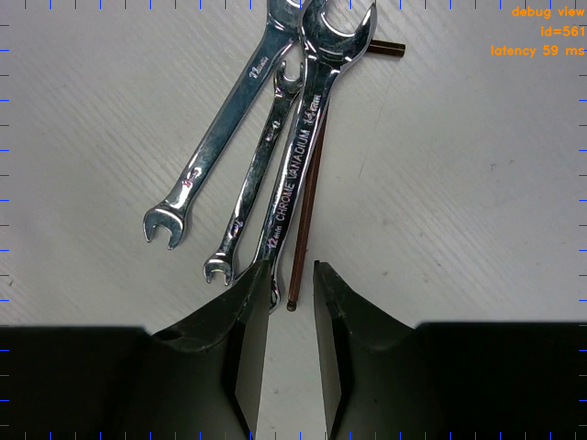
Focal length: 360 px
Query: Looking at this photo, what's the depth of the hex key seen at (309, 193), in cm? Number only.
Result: 16.2
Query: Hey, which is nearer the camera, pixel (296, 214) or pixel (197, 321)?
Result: pixel (197, 321)
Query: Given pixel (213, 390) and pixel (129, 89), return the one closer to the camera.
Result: pixel (213, 390)
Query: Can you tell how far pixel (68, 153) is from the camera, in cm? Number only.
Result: 16.6
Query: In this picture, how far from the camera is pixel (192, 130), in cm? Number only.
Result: 16.0
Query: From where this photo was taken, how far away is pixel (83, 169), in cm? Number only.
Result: 16.8
